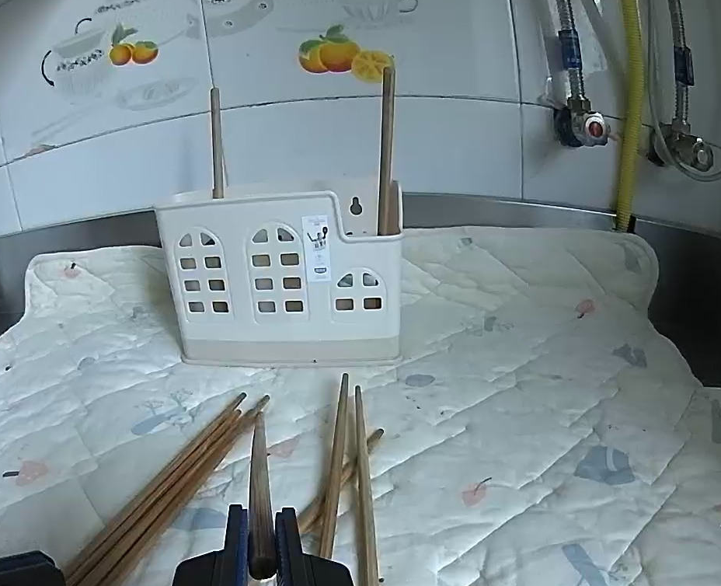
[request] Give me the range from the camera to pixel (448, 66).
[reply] 46.7 centimeters
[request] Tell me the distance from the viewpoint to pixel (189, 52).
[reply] 47.6 centimeters
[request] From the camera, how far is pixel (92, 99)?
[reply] 49.7 centimeters
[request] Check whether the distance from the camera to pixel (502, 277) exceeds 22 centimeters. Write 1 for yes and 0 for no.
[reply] 1
